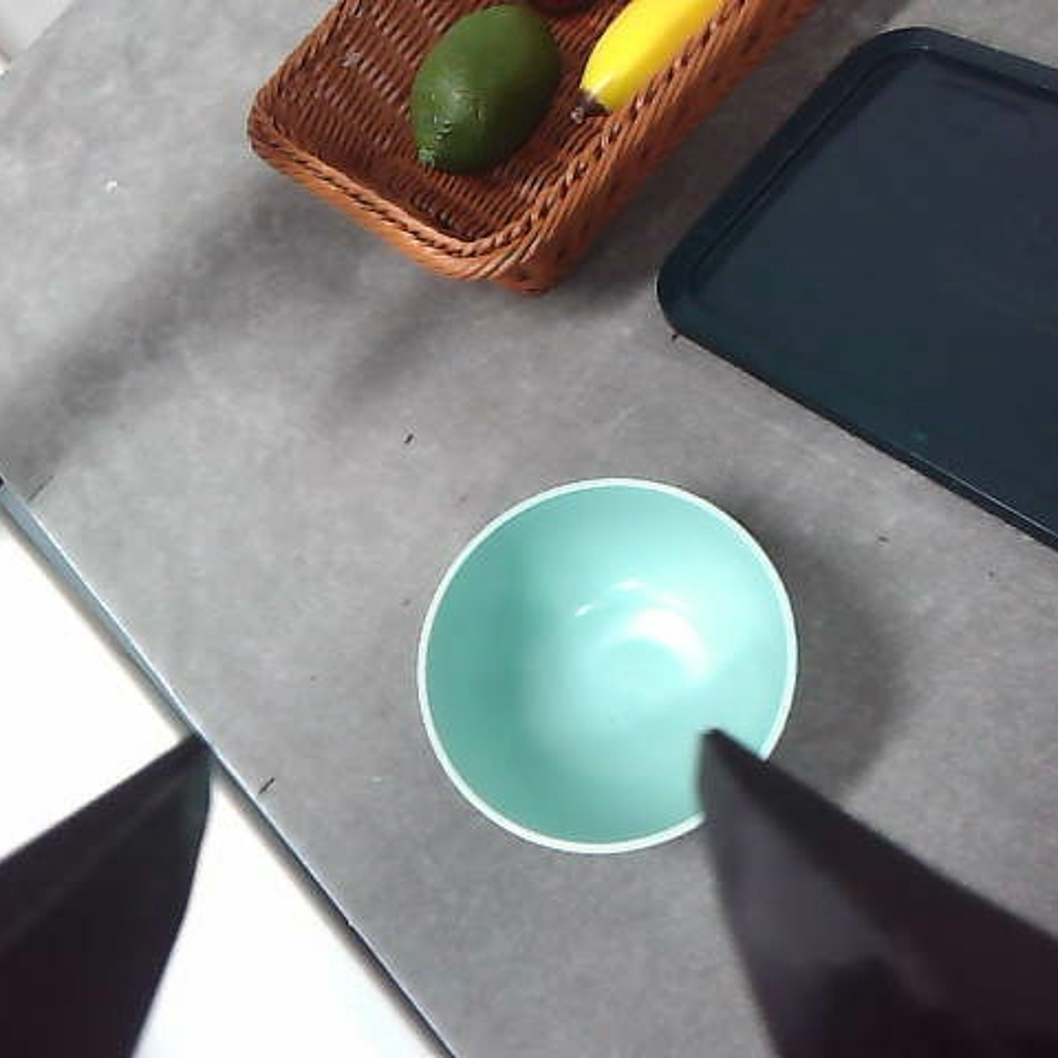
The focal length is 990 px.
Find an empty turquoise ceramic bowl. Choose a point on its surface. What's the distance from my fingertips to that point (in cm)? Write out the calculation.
Where the fingertips would meet: at (459, 764), depth ≈ 12.3 cm
Empty turquoise ceramic bowl: at (607, 664), depth ≈ 35.8 cm
Forward = object depth − fingertip depth = 35.8 − 12.3 = 23.5 cm
Right of the fingertips ≈ 5.5 cm
Down from the fingertips ≈ 2.0 cm
Total distance = √(forward² + right² + down²) = √(23.5² + 5.5² + 2.0²) = 24.2 cm
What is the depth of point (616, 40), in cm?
41.9
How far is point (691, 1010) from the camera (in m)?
0.31
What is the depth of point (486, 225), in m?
0.46
